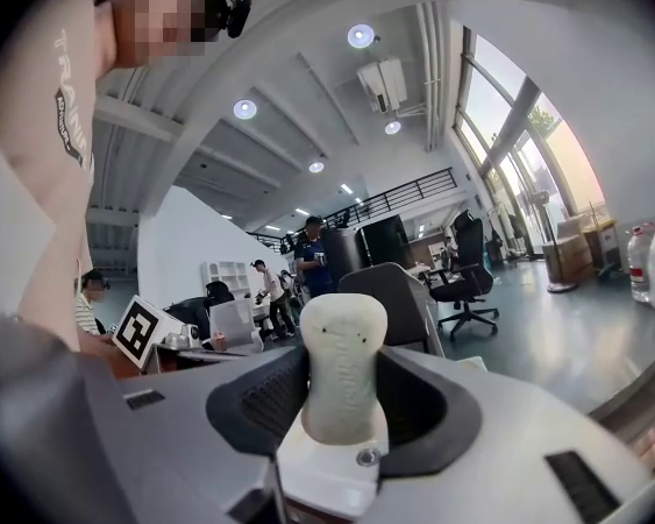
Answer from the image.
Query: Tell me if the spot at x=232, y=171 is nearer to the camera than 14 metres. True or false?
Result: true
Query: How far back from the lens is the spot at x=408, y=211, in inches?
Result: 223.2 inches
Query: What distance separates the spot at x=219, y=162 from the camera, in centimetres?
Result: 530.7 centimetres
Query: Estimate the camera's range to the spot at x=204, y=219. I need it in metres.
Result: 3.542 metres
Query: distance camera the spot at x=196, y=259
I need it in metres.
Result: 3.158 metres
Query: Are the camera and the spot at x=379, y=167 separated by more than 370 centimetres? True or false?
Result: true
